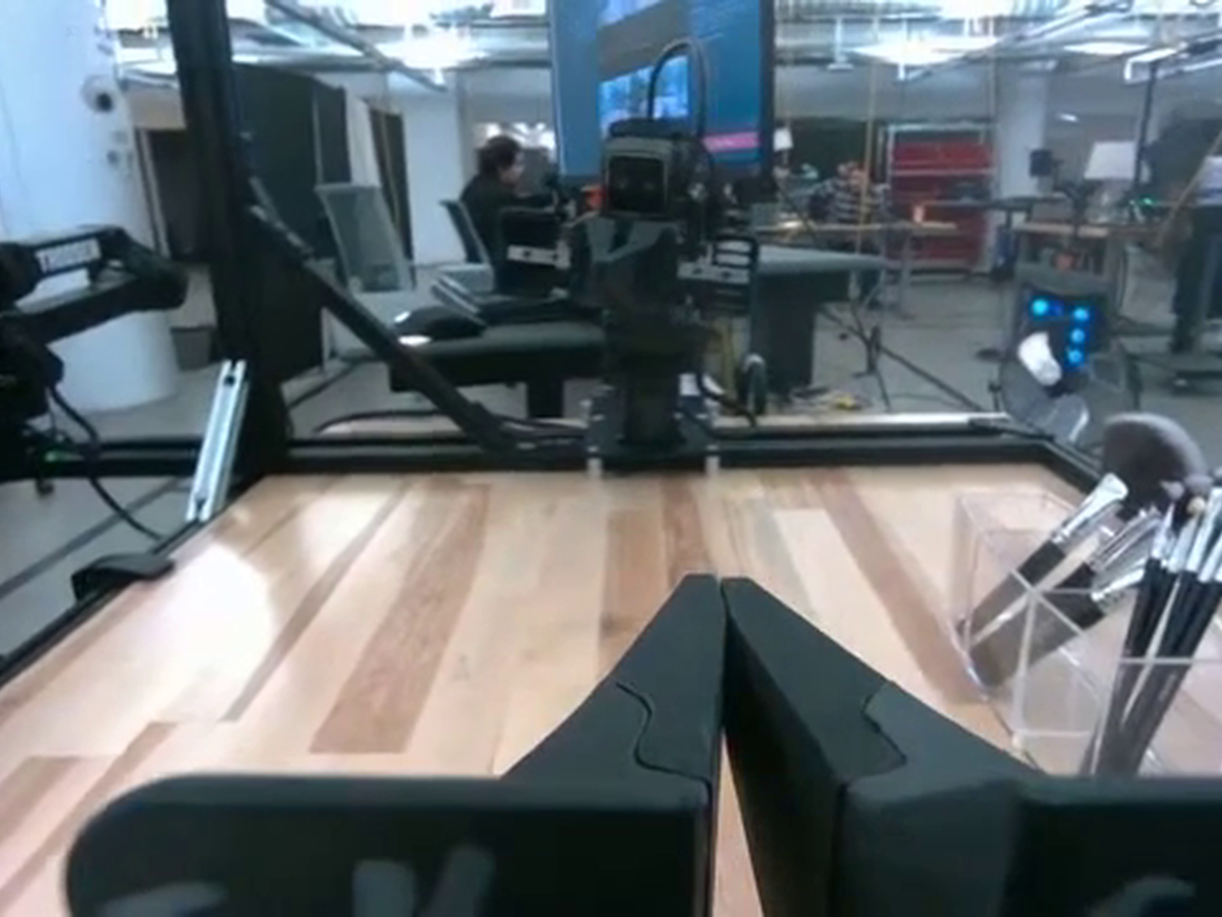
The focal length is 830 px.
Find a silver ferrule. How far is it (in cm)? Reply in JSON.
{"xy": [1108, 495], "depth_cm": 41.8}
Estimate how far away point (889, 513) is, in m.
0.654
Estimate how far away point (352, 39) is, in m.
3.834
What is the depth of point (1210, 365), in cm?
379.8
